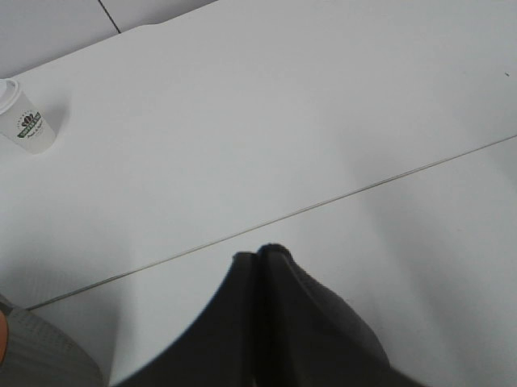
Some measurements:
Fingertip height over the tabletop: 332 mm
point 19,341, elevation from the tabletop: 140 mm
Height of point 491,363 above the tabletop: 0 mm
